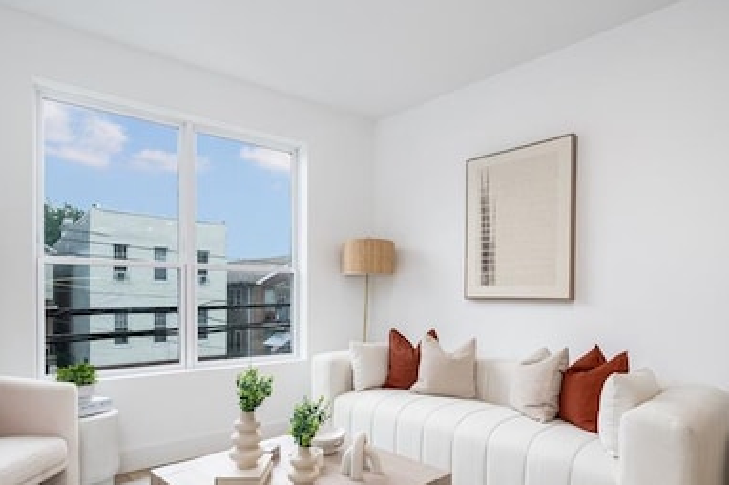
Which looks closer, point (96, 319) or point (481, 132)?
point (96, 319)

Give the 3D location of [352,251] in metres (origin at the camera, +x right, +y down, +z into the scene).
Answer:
(-0.10, 0.10, 3.83)

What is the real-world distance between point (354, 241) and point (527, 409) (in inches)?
76.5

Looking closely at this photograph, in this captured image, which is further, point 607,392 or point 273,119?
point 273,119

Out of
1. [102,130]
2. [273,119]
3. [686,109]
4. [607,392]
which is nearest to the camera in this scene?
[607,392]

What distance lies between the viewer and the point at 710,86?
2491 millimetres

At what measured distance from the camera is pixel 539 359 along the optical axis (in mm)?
2666

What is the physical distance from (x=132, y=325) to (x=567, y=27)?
3358 mm

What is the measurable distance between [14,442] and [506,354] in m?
2.91

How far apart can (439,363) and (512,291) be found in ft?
2.39

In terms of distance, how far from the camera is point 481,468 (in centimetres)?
221

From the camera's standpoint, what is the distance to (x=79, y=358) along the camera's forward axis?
9.33 feet

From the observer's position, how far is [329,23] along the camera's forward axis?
2888mm

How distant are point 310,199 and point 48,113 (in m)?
1.86

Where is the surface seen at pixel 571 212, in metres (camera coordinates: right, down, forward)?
(1.30, -0.16, 2.92)

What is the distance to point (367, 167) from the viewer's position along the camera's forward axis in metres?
4.40

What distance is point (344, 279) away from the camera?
161 inches

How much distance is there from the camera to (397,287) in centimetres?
405

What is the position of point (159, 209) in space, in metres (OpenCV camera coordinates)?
(-1.46, -0.21, 3.31)

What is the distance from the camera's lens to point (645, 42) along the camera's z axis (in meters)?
2.76

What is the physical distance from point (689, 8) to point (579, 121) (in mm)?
723

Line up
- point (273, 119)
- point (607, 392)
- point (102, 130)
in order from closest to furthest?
point (607, 392) < point (102, 130) < point (273, 119)
